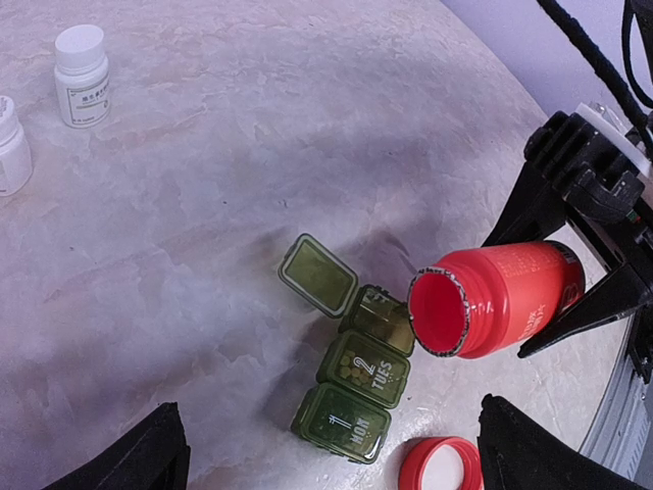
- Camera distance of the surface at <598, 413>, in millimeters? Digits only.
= 259
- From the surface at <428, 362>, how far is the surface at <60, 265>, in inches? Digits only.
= 8.4
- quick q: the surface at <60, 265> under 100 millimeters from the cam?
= Nope.
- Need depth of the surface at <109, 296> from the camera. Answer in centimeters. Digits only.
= 15.2
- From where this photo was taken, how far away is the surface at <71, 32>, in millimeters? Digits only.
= 137
